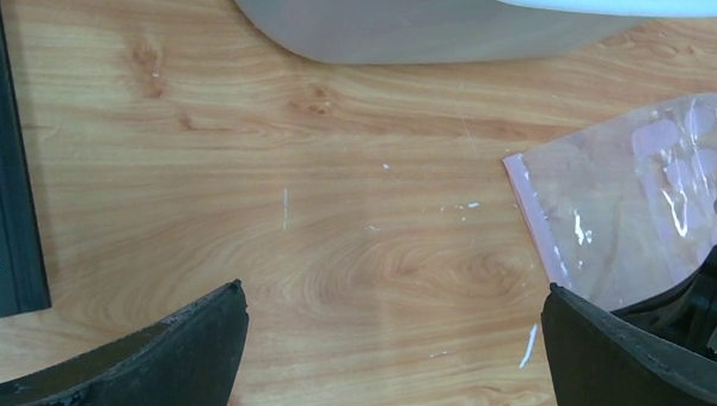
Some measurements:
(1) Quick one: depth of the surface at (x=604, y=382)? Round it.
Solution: Roughly 10 cm.
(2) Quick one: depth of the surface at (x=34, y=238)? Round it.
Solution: Roughly 20 cm.
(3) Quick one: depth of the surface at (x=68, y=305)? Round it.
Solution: Roughly 23 cm.
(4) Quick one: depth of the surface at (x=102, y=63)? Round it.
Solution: Roughly 26 cm.
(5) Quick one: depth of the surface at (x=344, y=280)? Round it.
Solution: Roughly 29 cm.
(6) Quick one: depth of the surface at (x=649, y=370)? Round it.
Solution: Roughly 8 cm.
